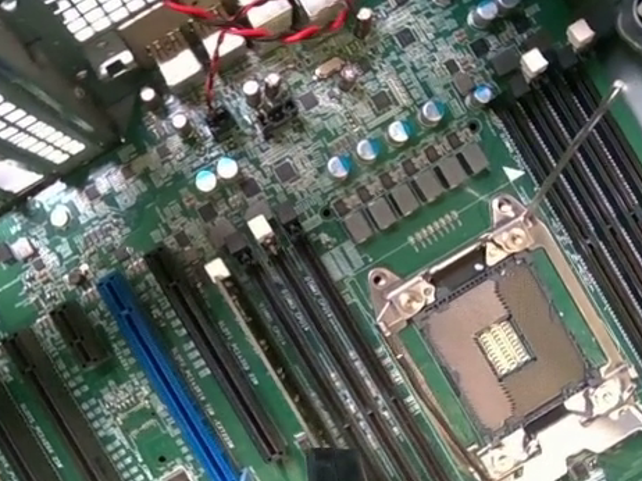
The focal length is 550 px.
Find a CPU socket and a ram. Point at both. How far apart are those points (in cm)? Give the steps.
CPU socket: pixel (500, 346), depth ≈ 21.1 cm
Ram: pixel (266, 362), depth ≈ 20.7 cm
Offset in the image plane ≈ 9.1 cm
Depth offset = 21.1 − 20.7 = 0.4 cm
Straight-line distance = √(offset in the image plane² + depth offset²) = √(9.1² + 0.4²) = 9.1 cm
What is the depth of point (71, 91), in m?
0.179
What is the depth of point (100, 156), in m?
0.210
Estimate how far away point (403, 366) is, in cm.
21.0
